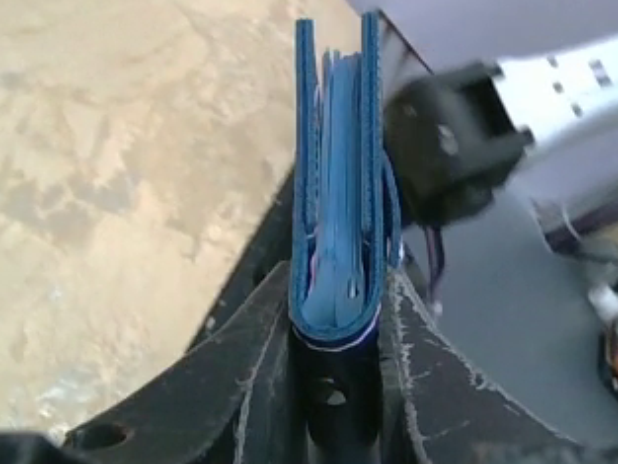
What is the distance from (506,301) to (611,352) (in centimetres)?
15.3

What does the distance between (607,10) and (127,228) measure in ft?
1.671

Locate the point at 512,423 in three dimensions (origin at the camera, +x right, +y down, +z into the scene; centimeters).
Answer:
(2.1, 1.9, 7.8)

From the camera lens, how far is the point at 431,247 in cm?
58.8

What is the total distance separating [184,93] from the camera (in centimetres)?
50.0

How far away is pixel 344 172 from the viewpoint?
4.92 inches

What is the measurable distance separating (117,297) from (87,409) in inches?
2.34

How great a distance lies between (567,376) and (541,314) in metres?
0.060

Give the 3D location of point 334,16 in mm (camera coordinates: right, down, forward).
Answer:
(24, -199, 696)

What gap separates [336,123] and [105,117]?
33.6cm

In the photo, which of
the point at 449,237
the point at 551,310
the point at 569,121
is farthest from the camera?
the point at 551,310

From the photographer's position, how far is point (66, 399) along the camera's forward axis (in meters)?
0.357

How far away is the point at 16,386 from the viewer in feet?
1.125

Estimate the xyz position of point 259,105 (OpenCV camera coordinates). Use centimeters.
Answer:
(-3.5, -9.1, 55.3)

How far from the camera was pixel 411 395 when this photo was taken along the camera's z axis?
3.39 inches

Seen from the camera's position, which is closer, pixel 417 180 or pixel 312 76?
pixel 312 76

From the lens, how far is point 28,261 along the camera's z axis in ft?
1.216

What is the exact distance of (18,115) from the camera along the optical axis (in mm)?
399

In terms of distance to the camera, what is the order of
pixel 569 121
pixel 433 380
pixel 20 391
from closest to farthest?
pixel 433 380, pixel 20 391, pixel 569 121

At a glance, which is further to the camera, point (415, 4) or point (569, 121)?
point (415, 4)

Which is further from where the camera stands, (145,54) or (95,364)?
(145,54)

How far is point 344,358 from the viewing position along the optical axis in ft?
0.363

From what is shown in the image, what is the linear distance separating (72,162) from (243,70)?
0.599ft
